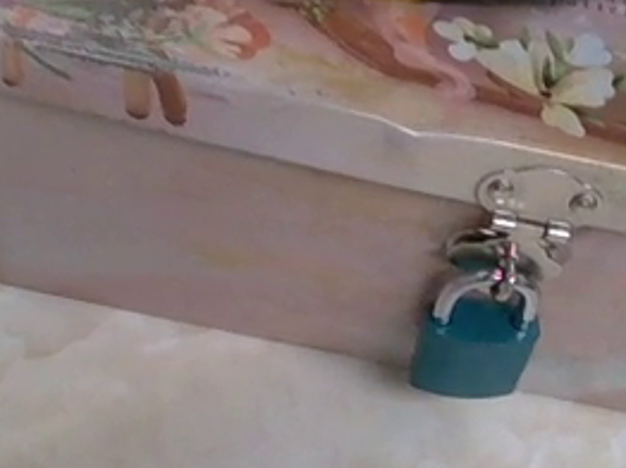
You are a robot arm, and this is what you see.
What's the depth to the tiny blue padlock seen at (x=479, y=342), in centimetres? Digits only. 20.3
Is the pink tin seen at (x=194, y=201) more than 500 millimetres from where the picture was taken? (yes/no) no
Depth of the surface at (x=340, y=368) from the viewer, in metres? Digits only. 0.235
